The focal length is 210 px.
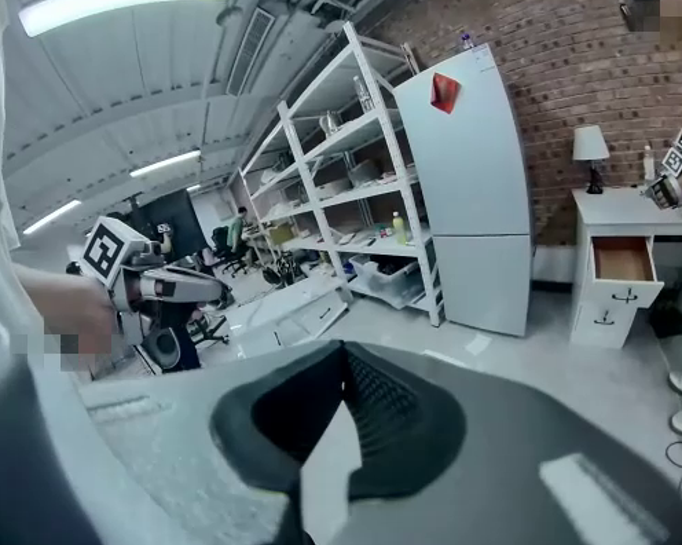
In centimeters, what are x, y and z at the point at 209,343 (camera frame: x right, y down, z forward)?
(-151.0, 86.3, 218.5)

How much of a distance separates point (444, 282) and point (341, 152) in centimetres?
156.2

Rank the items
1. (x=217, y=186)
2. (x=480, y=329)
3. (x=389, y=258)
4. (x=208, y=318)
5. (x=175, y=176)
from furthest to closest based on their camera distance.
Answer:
(x=217, y=186) → (x=175, y=176) → (x=208, y=318) → (x=389, y=258) → (x=480, y=329)

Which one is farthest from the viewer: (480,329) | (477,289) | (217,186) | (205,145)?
(217,186)

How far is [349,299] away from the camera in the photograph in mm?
2142

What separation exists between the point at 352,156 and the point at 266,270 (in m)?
1.95

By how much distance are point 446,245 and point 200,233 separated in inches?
90.74

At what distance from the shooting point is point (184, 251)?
6.277ft

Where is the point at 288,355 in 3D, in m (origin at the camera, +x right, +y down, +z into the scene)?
(-0.026, 0.041, 0.099)

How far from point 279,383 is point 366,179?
6.335ft

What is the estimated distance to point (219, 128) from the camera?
9.325 feet

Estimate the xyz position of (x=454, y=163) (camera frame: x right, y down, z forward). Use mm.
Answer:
(549, -508, 832)

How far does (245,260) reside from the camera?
15.351 feet

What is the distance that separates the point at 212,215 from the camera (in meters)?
5.16

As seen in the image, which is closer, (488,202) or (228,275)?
(488,202)

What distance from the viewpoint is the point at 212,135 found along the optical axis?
298.0 centimetres

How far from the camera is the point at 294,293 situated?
6.229 feet

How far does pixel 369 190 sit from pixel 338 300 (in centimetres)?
104.2

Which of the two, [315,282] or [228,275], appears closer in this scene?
[315,282]

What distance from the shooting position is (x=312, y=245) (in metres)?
2.27

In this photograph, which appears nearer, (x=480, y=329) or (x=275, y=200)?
(x=480, y=329)

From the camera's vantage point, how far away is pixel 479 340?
117.8 cm

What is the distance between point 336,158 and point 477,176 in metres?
1.69
